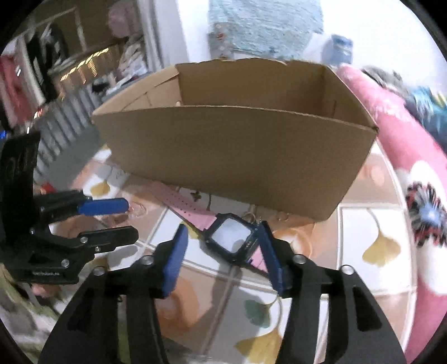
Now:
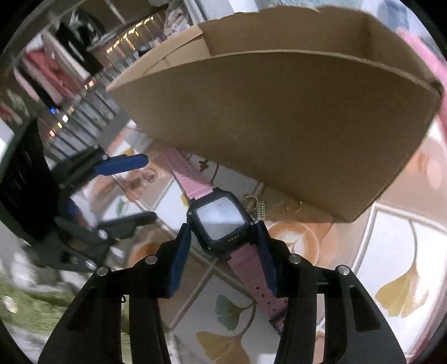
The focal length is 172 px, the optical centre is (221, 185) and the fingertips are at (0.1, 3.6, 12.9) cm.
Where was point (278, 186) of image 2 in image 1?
[266, 205]
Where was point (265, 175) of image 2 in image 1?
[254, 198]
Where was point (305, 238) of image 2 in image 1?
[298, 238]
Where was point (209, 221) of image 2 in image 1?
[225, 241]
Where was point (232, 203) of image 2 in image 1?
[237, 222]
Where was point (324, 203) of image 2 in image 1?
[304, 211]
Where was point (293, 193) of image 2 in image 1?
[279, 208]
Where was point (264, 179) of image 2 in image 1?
[253, 201]
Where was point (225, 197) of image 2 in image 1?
[228, 219]
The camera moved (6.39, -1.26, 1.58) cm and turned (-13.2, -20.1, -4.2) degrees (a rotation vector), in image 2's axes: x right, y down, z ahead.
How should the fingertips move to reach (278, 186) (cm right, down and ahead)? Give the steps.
Match in image 1: (266, 205)
Lens distortion: small
Corrected for the turn = (266, 205) rotated by (13.2, 20.1, 4.2) degrees = (340, 171)
Parallax in x = 340 - 278 = 62 px
Pixels from centre = 340 - 221 = 119 px
Depth = (focal length · move right - pixels from centre · move ahead) / parallax = (172 · 6.39 - 119 · 1.58) / 62 = (1099.08 - 188.02) / 62 = 911.06 / 62 = 14.7 cm
Right of the camera = (x - centre x) · depth / focal length = (278 - 221) · 14.7 / 172 = 4.9 cm
Down from the camera = (y - centre y) · depth / focal length = (186 - 185) · 14.7 / 172 = 0.1 cm
Offset = (right, down, depth) - fingertips = (4.9, 0.1, 14.7) - (0.1, 3.6, 12.9) = (4.8, -3.5, 1.8) cm
Would closing now pinch that exact spot? no
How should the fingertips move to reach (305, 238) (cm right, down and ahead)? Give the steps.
Match in image 1: (298, 238)
Lens distortion: noticeable, but triangulation still works here
Corrected for the turn = (298, 238) rotated by (13.2, 20.1, 4.2) degrees = (377, 213)
Parallax in x = 377 - 305 = 72 px
Pixels from centre = 377 - 221 = 156 px
Depth = (focal length · move right - pixels from centre · move ahead) / parallax = (172 · 6.39 - 156 · 1.58) / 72 = (1099.08 - 246.48) / 72 = 852.6 / 72 = 11.8 cm
Right of the camera ≈ 6.5 cm
Down from the camera ≈ 4.2 cm
Offset = (right, down, depth) - fingertips = (6.5, 4.2, 11.8) - (0.1, 3.6, 12.9) = (6.4, 0.6, -1.1) cm
Would closing now pinch that exact spot? no
